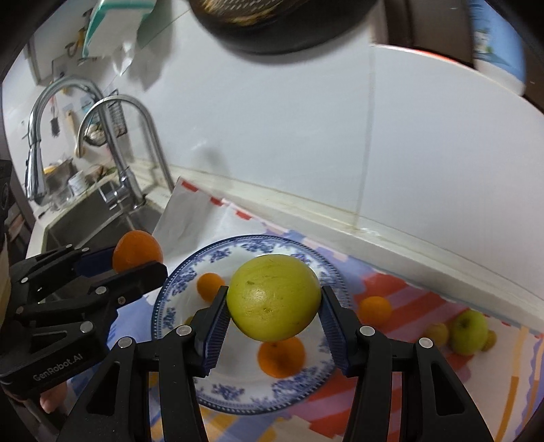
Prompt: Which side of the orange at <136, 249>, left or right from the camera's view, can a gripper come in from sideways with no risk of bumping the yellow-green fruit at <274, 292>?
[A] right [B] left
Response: B

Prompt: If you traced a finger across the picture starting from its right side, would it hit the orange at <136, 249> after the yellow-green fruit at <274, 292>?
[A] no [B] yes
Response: B

